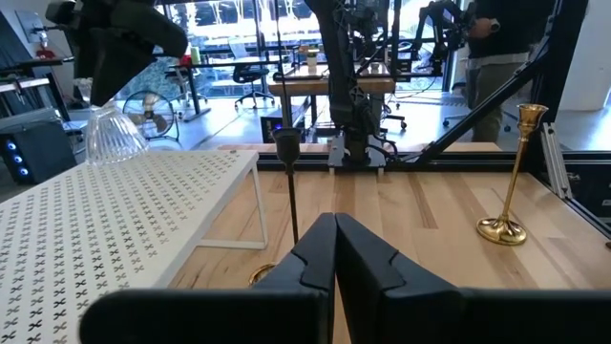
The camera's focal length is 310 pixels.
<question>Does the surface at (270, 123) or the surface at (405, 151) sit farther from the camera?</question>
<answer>surface at (270, 123)</answer>
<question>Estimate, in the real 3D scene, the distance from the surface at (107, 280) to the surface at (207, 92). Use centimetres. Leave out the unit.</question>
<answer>485.8</answer>
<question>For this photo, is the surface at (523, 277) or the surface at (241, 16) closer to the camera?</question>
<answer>surface at (523, 277)</answer>
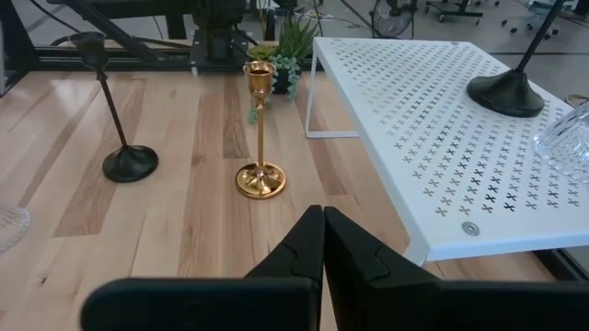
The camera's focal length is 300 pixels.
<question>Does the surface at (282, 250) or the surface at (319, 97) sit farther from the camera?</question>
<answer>surface at (319, 97)</answer>
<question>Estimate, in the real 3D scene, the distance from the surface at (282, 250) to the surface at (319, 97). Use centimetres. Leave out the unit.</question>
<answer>53.1</answer>
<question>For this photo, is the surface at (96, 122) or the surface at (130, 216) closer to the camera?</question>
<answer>surface at (130, 216)</answer>
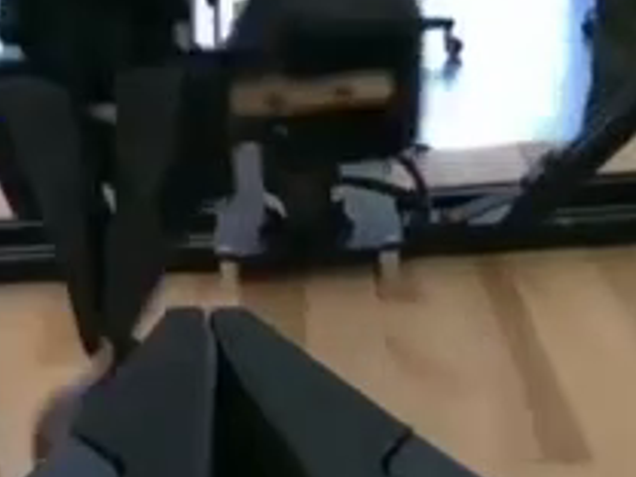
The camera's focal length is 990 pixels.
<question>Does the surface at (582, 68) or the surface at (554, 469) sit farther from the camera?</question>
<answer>surface at (582, 68)</answer>
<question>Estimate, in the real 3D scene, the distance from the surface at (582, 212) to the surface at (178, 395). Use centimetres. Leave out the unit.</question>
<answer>68.6</answer>
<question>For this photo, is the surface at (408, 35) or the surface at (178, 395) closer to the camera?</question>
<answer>surface at (178, 395)</answer>
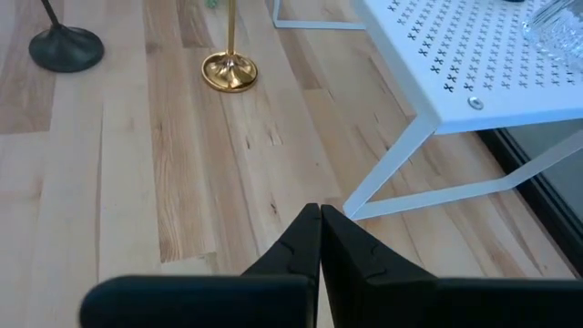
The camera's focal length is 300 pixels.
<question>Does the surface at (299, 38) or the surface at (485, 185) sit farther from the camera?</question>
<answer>surface at (299, 38)</answer>
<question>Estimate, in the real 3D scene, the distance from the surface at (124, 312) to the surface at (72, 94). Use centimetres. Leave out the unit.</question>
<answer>34.5</answer>
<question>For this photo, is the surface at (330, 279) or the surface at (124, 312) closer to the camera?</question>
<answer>surface at (124, 312)</answer>
